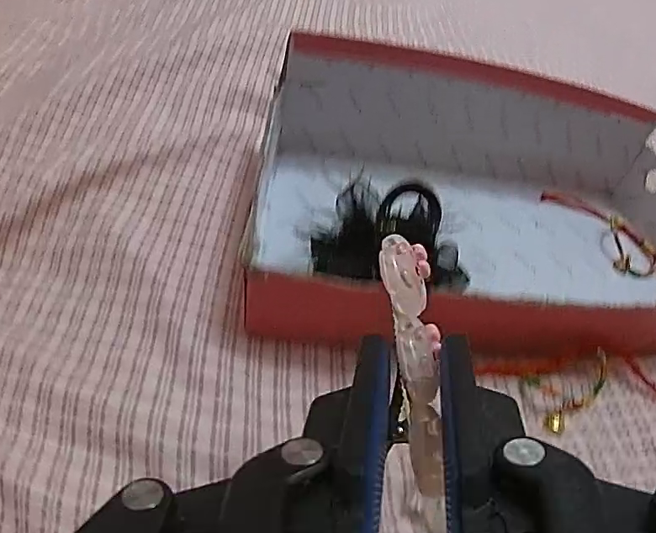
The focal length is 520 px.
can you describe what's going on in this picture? a black gripper is holding a clear, pinkish item with little pink bumps in front of an open red box with a pale inside. the box has a fuzzy black bundle and a red cord in it, and another colourful cord with a gold-coloured charm lies on the striped cloth just outside.
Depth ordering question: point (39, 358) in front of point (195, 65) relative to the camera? Yep
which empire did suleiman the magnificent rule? the ottoman empire
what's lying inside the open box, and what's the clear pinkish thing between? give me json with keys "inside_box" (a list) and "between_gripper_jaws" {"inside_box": ["black fuzzy bundle with a dark ring", "red cord with gold-coloured bits"], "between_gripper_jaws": "clear pinkish item with small pink bumps"}
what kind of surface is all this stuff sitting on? it's a pale pinkish cloth with thin darker stripes, a bit wrinkled in places.
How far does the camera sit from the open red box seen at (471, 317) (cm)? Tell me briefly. I'd say 21.9 centimetres.
